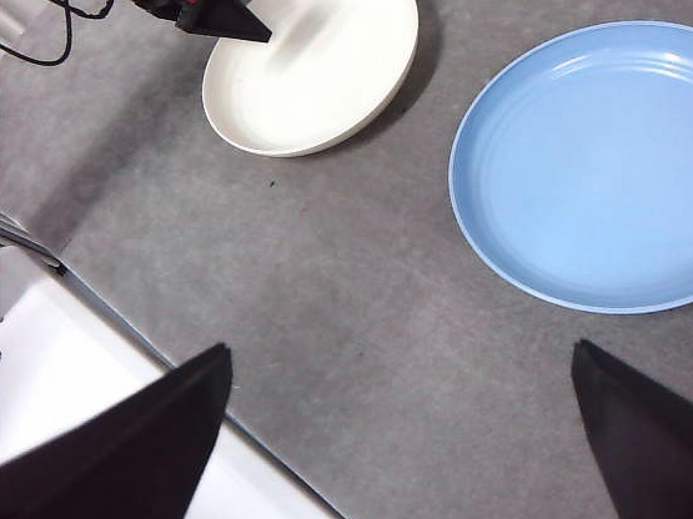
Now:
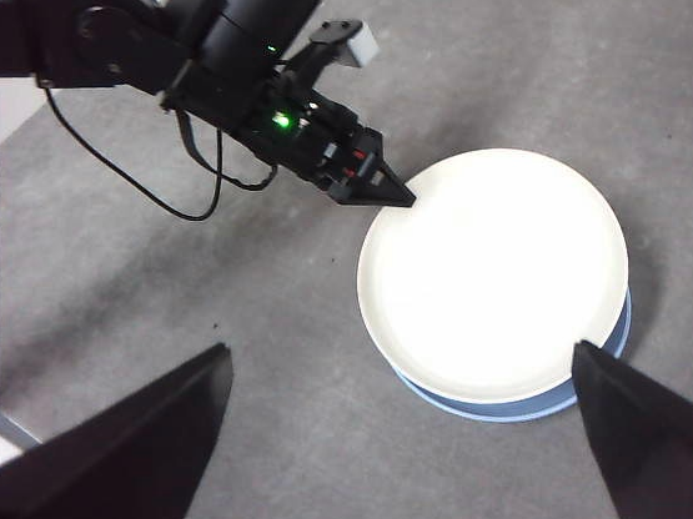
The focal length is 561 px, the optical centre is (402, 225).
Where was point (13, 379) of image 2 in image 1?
[75, 233]
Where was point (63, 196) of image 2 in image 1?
[121, 42]
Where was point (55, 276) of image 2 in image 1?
[115, 127]
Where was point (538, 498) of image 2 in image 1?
hidden
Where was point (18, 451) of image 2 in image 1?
[79, 304]
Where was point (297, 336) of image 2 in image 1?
[359, 198]
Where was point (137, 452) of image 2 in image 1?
on the gripper
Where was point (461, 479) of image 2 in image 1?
[545, 374]
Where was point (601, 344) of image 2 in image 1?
out of view
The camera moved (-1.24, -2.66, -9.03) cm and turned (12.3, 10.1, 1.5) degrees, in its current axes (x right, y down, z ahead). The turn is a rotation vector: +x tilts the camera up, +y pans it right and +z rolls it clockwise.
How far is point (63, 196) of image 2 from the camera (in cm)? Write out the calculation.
Same point in image 1: (121, 42)
Lens distortion: small
With the camera's turn undone = (121, 42) rotated by (-12.3, -10.1, -1.5) degrees = (-2, 165)
Parallax in x = -2 - 63 = -65 px
Pixels from centre = -2 - 402 = -404 px
Depth = (focal length × move right - pixels from centre × move ahead) / parallax = (561 × (-1.24) - (-404) × (-9.03)) / (-65) = (-695.64 - 3648.12) / (-65) = -4343.76 / (-65) = 66.8 cm
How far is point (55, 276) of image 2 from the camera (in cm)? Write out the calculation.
Same point in image 1: (115, 127)
Lens distortion: small
With the camera's turn undone = (115, 127) rotated by (-12.3, -10.1, -1.5) degrees = (-20, 254)
Parallax in x = -20 - 55 = -75 px
Pixels from centre = -20 - 402 = -422 px
Depth = (focal length × move right - pixels from centre × move ahead) / parallax = (561 × (-1.24) - (-422) × (-9.03)) / (-75) = (-695.64 - 3810.66) / (-75) = -4506.3 / (-75) = 60.1 cm
